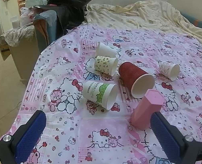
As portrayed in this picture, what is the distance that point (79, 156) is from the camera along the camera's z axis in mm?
218

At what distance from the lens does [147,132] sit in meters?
0.282

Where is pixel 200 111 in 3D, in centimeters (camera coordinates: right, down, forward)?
(34.3, 10.5, 31.3)

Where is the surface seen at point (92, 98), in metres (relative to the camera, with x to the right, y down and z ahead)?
(-0.023, 0.042, 0.319)

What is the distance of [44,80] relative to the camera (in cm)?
39.9

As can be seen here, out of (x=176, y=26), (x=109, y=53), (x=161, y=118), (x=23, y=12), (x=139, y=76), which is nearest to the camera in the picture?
(x=161, y=118)

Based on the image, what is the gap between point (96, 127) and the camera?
288 mm

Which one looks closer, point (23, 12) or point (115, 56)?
point (115, 56)

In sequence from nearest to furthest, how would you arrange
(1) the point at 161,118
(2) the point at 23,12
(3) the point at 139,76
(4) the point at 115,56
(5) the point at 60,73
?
(1) the point at 161,118
(3) the point at 139,76
(5) the point at 60,73
(4) the point at 115,56
(2) the point at 23,12

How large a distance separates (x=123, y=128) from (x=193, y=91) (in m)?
0.326

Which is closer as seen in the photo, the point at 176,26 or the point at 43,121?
the point at 43,121

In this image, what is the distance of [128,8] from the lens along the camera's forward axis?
1317 mm

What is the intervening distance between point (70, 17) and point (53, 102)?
0.943 m

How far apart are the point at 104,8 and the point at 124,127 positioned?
1490 mm

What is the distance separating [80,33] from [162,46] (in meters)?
0.485

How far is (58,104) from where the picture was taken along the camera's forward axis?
0.319 metres

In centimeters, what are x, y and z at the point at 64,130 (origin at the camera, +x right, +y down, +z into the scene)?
(-8.2, 11.1, 25.8)

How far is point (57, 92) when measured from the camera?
35.3 cm

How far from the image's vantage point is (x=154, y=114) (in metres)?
0.102

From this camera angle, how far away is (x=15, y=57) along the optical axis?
0.767 meters

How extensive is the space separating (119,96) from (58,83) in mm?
200

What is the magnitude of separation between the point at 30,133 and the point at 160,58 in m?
0.616
